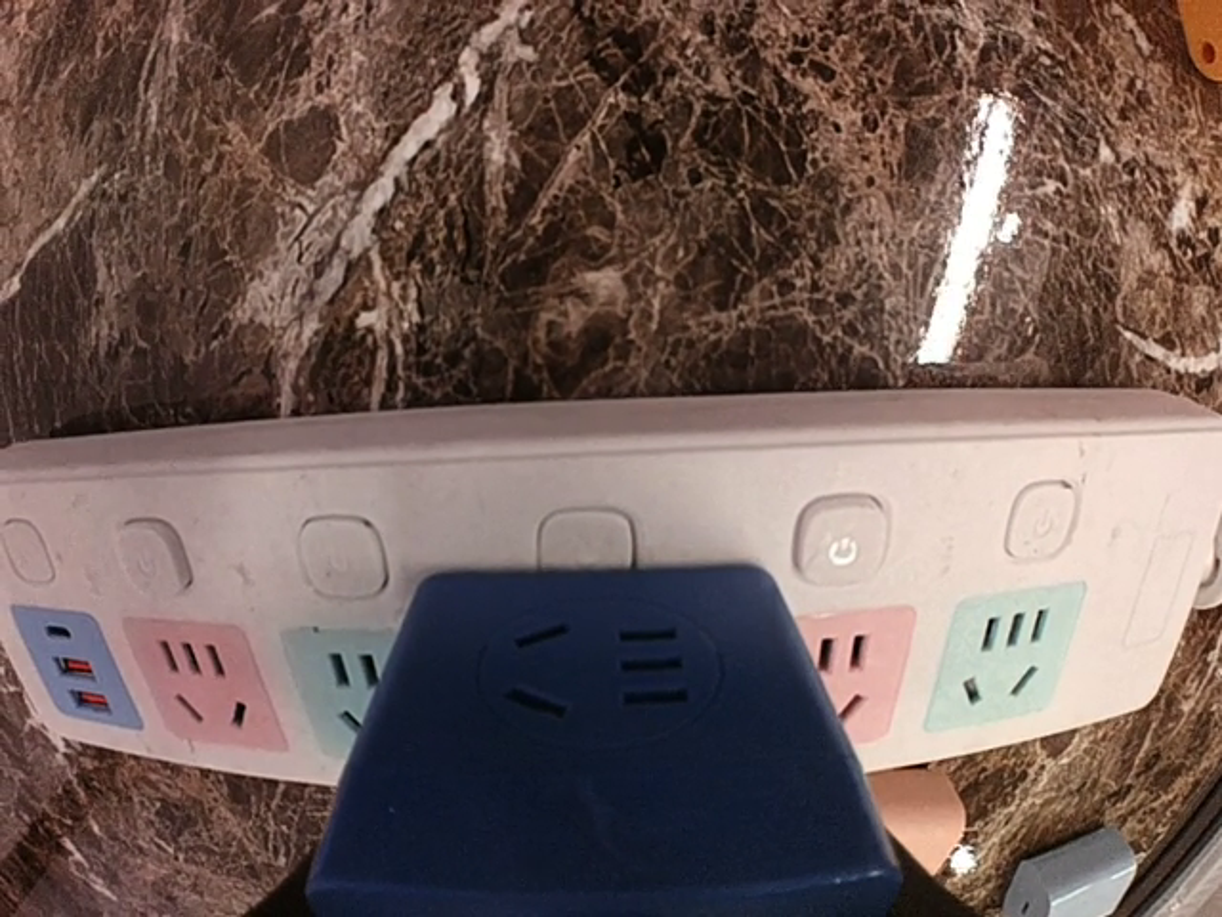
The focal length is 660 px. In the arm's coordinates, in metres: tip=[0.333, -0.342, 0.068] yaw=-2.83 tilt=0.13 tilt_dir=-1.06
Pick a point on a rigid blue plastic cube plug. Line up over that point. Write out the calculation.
Rigid blue plastic cube plug: at (608, 736)
Spot straight below the gripper: (614, 630)
Offset right in the picture ≈ 0.000 m
Offset up in the picture ≈ 0.029 m, ignoring height (the point only appears below the landing spot because of the viewpoint)
Picture right, in the arm's axes = (cos(yaw), sin(yaw)) = (cos(-2.83), sin(-2.83)) = (-0.952, -0.307)
Picture up, in the arm's axes = (-sin(yaw), cos(yaw)) = (0.307, -0.952)
Move = offset right × picture right + offset up × picture up = 0.000 × (-0.952, -0.307) + 0.029 × (0.307, -0.952) = (0.009, -0.028) m
Target = tip + move = (0.333, -0.342) + (0.009, -0.028) = (0.342, -0.370) m
Length of the move = √(0.009² + (-0.028)²) = 0.029 m
Lined up before moving (within 0.02 m)? 0.029 ≥ 0.02, so no
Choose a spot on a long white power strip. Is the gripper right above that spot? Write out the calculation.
Long white power strip: at (631, 459)
Spot straight below the gripper: (614, 630)
Offset right in the picture ≈ 0.003 m
Offset up in the picture ≈ 0.051 m
Picture right, in the arm's axes = (cos(yaw), sin(yaw)) = (cos(-2.83), sin(-2.83)) = (-0.952, -0.307)
Picture up, in the arm's axes = (-sin(yaw), cos(yaw)) = (0.307, -0.952)
Move = offset right × picture right + offset up × picture up = 0.003 × (-0.952, -0.307) + 0.051 × (0.307, -0.952) = (0.013, -0.049) m
Target = tip + move = (0.333, -0.342) + (0.013, -0.049) = (0.346, -0.391) m
Length of the move = √(0.013² + (-0.049)²) = 0.051 m
Lined up (within 0.02 m)? 0.051 ≥ 0.02, so no
